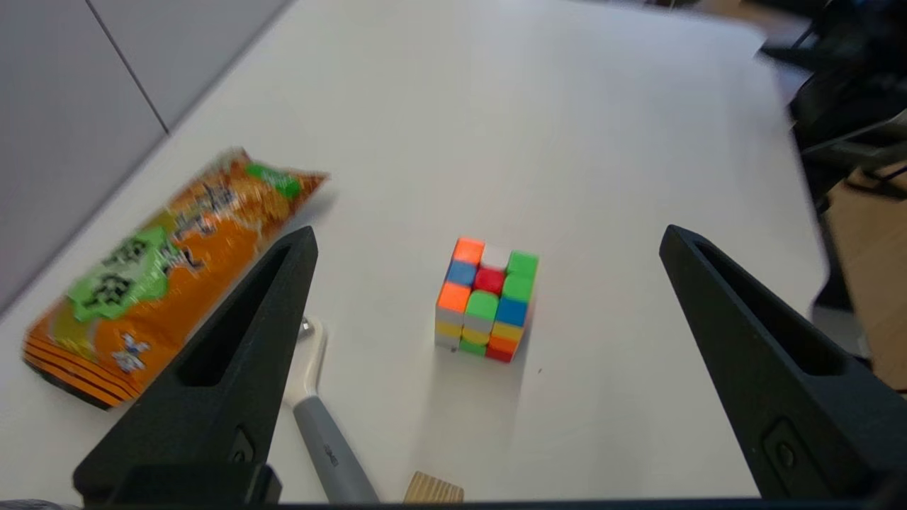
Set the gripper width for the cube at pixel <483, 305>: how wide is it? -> Maybe 5.6 cm.
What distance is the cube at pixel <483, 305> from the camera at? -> Estimated at 28.1 cm.
